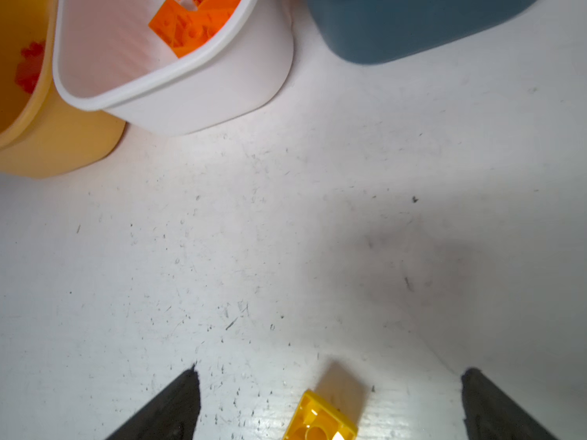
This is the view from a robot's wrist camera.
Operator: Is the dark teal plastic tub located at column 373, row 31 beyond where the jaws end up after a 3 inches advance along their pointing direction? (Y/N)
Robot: Y
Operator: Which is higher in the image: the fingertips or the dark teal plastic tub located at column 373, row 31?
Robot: The dark teal plastic tub located at column 373, row 31 is higher in the image.
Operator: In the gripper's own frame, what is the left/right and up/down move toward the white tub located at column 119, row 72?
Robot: The in-plane displacement from the gripper axis to the white tub located at column 119, row 72 amounts to 7 inches left and 4 inches up.
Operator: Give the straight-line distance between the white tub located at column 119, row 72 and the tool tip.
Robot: The fingertips are 11 inches from the white tub located at column 119, row 72.
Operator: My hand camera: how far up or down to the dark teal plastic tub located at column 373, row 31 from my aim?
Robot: I'd say 4 inches up.
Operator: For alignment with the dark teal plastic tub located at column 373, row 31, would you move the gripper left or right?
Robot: Hmm, right.
